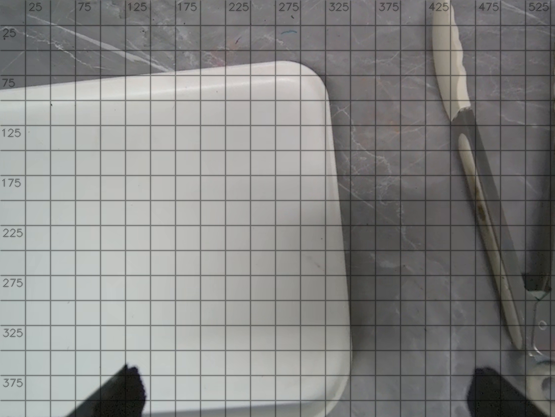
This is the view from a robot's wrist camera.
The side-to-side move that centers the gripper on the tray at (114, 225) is 12.6 cm left.
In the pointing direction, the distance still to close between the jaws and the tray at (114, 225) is 13.3 cm.
